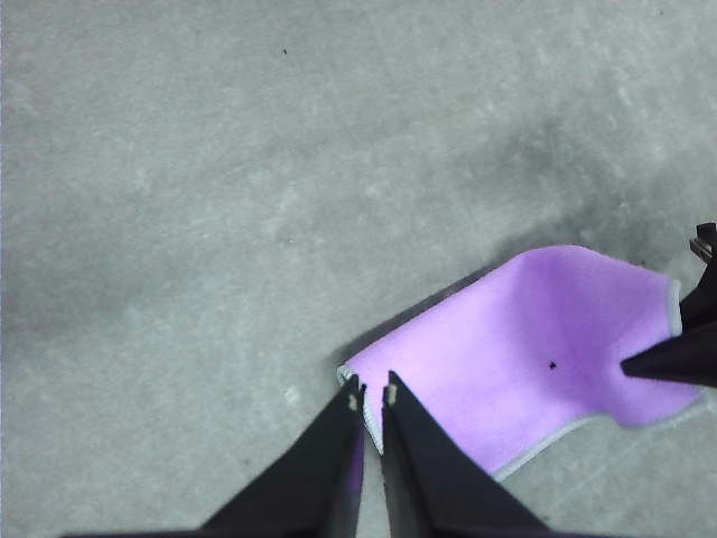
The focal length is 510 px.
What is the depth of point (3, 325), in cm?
27.2
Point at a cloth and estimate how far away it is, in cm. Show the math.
Position in the image: (513, 359)
Edges: (488, 275), (549, 443)
Size in pixels = √((549 - 488)² + (443 - 275)²) = 179 px
Actual size ≈ 11.6 cm
Distance = focal length × actual size / size in pixels = 510 × 11.6 / 179 = 33.1 cm
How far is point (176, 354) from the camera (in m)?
0.294
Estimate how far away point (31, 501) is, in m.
0.260
